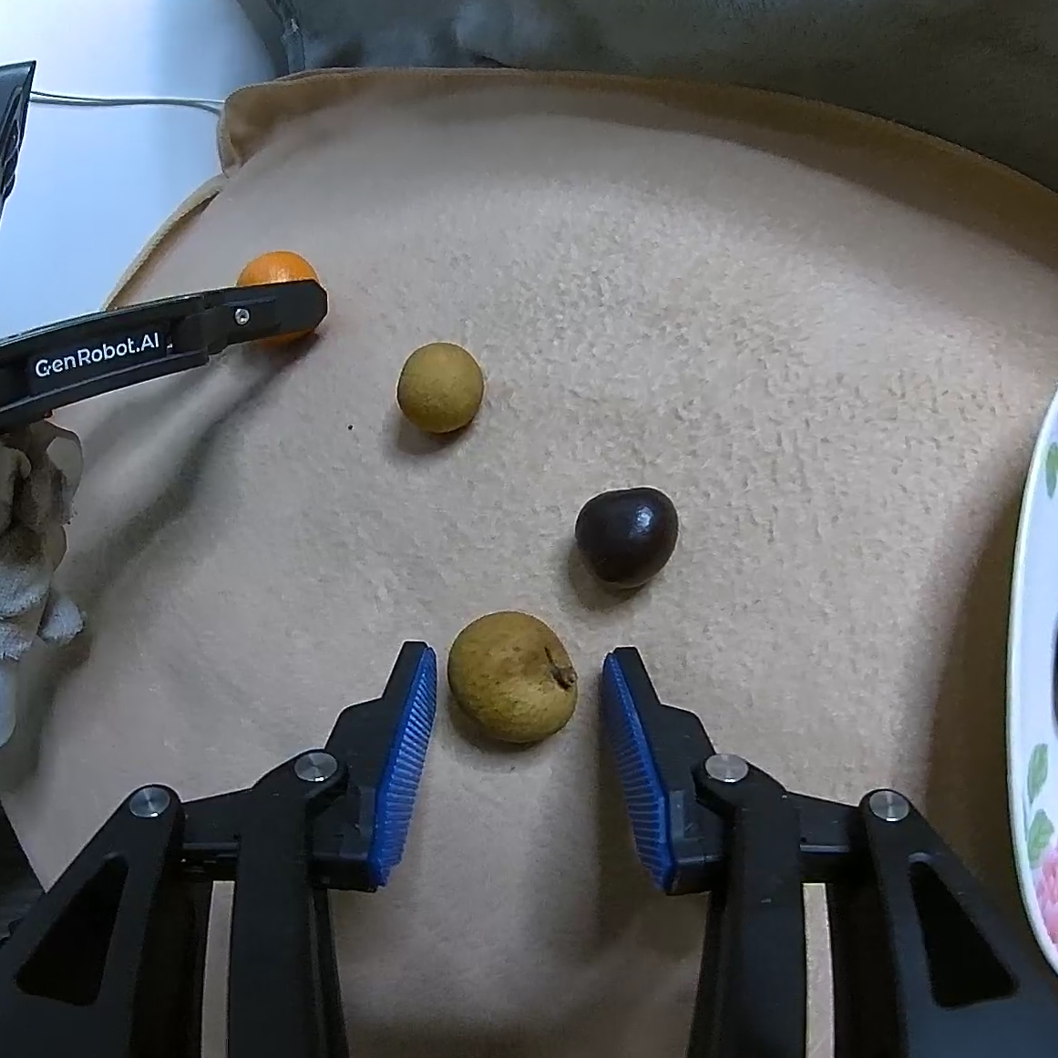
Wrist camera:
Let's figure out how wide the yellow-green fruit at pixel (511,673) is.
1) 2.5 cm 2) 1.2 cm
1)
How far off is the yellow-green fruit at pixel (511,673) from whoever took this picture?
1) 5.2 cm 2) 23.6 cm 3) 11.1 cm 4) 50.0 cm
3)
